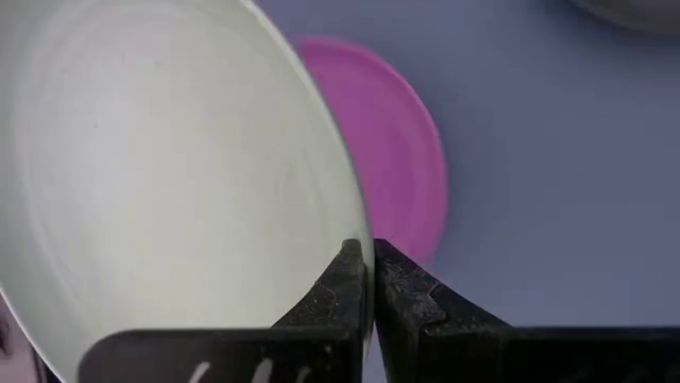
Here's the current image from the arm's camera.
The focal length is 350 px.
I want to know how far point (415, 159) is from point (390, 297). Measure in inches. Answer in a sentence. That's roughly 6.9 inches.
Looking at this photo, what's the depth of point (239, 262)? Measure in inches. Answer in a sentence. It's 5.5 inches away.
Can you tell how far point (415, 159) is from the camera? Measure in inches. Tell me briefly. Approximately 9.4 inches.
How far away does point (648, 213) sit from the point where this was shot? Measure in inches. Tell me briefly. 8.1 inches, roughly.
